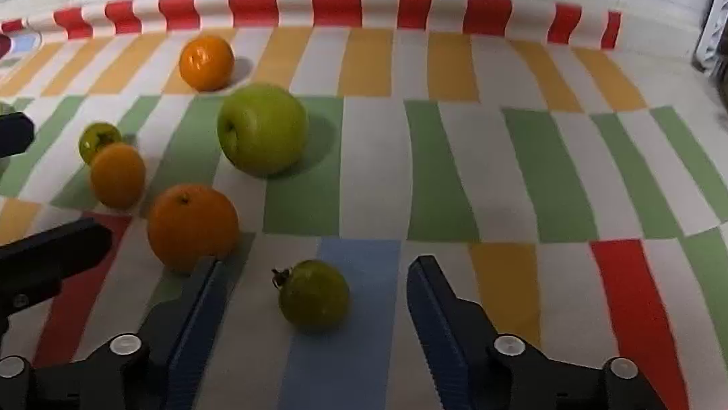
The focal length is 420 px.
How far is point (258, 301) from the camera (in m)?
0.171
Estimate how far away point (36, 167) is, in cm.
24.2
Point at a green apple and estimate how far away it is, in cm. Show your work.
Pixel: (260, 122)
Edge pixels: (262, 83), (262, 176)
Apparent size = 176 - 83 = 93 px
True size: about 4.7 cm
Depth = focal length * true size / apparent size = 420 * 4.7 / 93 = 21.2 cm
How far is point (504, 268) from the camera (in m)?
0.175
